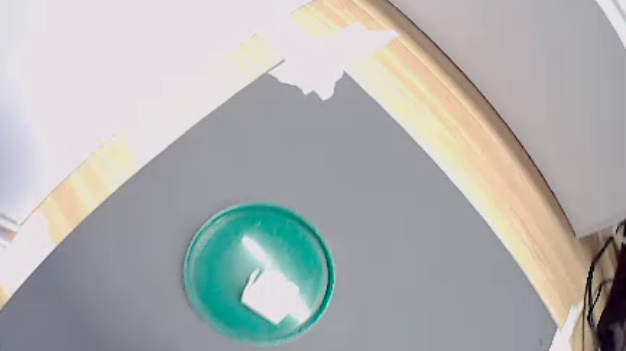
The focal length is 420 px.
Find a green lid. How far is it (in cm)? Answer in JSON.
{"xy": [259, 273], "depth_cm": 23.6}
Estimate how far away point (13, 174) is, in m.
0.174
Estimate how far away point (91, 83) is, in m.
0.184
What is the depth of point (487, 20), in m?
0.255
